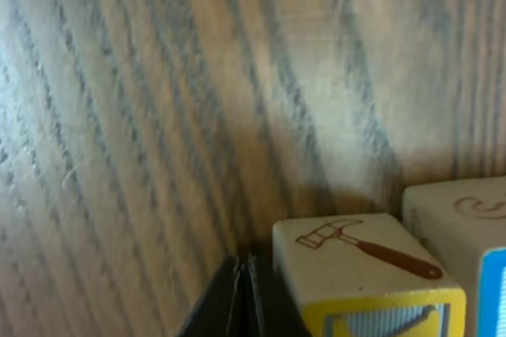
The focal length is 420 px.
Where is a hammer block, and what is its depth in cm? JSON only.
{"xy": [378, 296], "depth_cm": 7.1}
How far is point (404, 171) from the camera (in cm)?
9.8
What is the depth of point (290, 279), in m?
0.078
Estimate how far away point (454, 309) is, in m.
0.073
